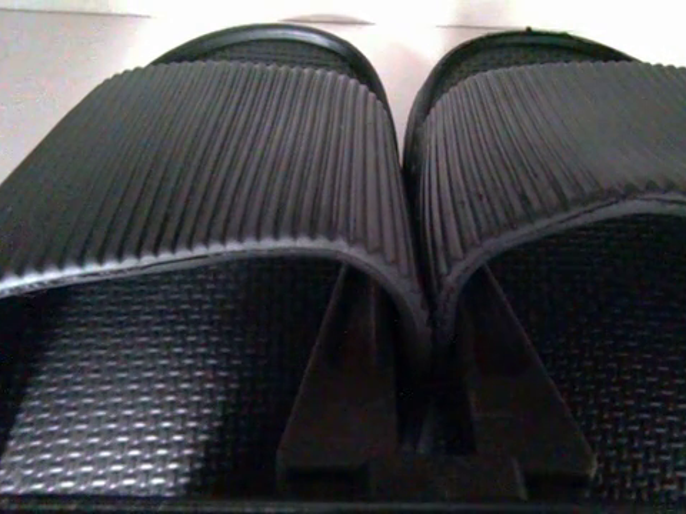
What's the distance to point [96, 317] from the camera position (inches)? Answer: 4.2
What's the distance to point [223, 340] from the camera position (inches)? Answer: 4.4
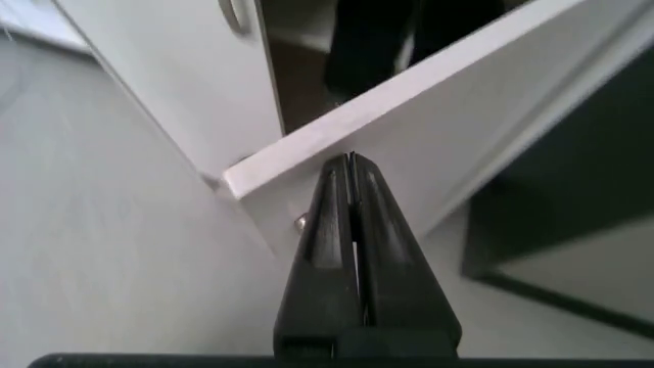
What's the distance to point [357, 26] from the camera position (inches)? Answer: 15.7
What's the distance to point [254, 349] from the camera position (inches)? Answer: 31.7
